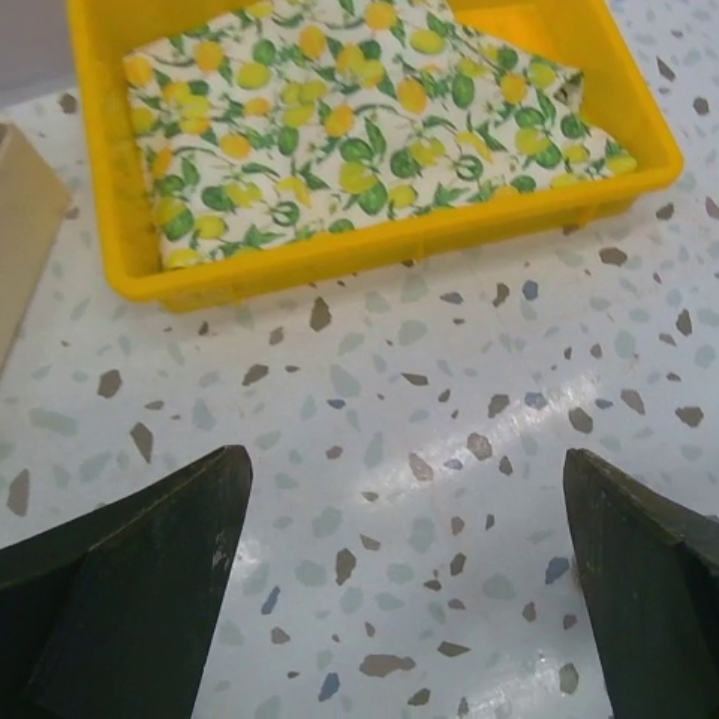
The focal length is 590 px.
Please estimate how far the pale wooden box near <3, 240> lies ahead of the gripper tips along its pointing axis.
[A] 45.2 cm
[B] 20.9 cm
[C] 9.6 cm
Answer: B
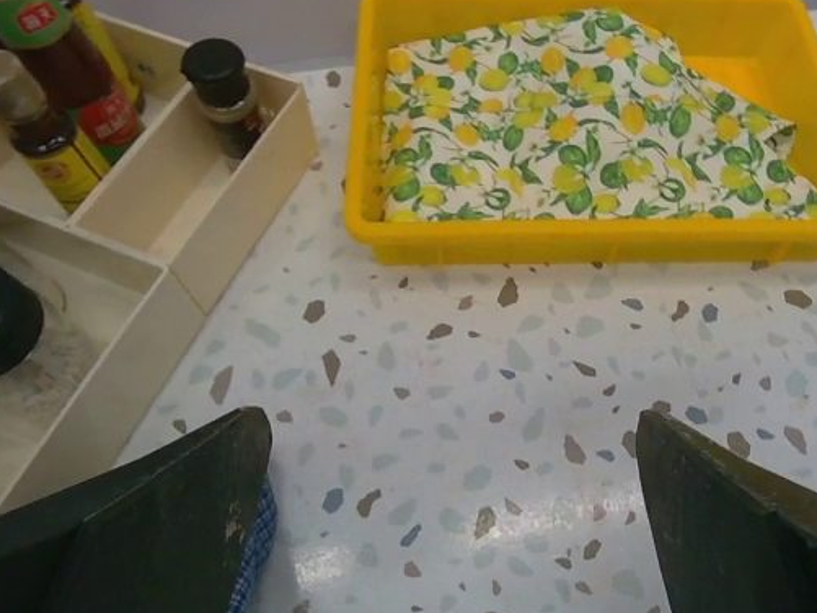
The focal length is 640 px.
Please estimate how far the bottle near <46, 137> lies ahead of the gripper tips along its pointing axis.
[A] 44.9 cm
[B] 24.9 cm
[C] 13.8 cm
Answer: B
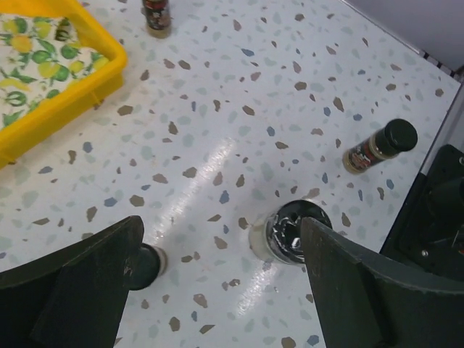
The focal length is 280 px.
Please estimate how far the bottle near <396, 138> lies ahead of the gripper tips along its pointing axis.
[A] 24.9 cm
[B] 16.4 cm
Answer: B
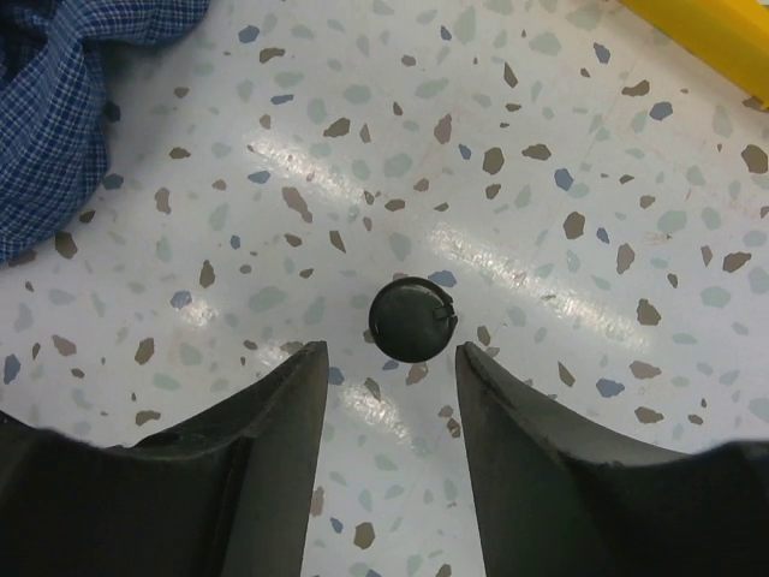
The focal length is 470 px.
Please estimate how far the blue checked cloth near <54, 161> lies ahead of the gripper tips along its pointing axis.
[A] 9.3 cm
[B] 3.0 cm
[C] 16.5 cm
[D] 5.3 cm
Answer: C
